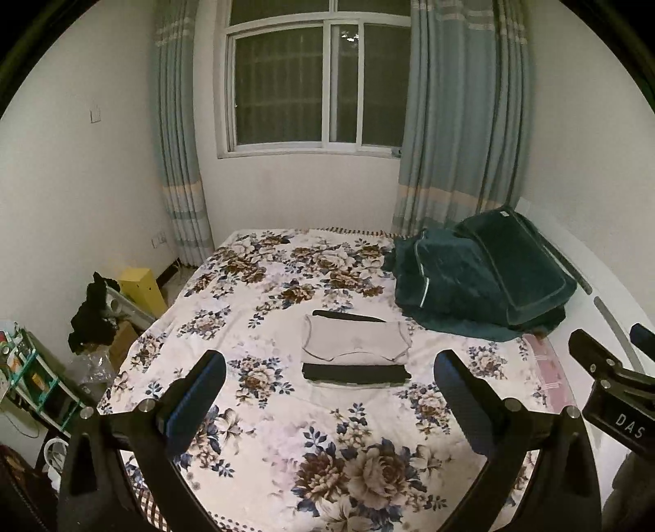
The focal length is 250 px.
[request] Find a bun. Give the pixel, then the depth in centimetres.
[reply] not in this picture
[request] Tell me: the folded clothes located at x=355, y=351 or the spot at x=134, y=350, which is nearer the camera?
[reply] folded clothes located at x=355, y=351
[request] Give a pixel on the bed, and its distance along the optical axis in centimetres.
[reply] x=262, y=450, 51.1 cm
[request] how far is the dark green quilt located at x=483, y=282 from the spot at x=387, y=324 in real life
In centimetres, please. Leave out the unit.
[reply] 45.6
